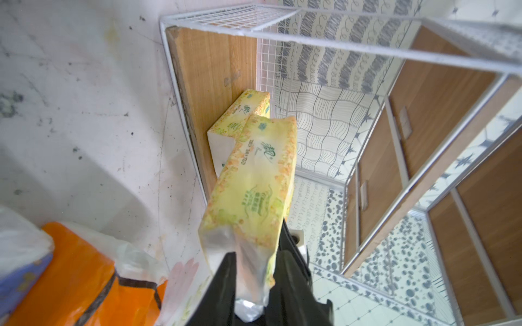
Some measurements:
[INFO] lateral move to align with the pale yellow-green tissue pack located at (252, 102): left by 7 millimeters
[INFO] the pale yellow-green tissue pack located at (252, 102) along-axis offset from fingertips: 224 millimeters
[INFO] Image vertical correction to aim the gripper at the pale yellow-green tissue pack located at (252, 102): up
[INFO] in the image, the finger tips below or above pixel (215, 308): above
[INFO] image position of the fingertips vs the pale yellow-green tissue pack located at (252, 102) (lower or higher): lower
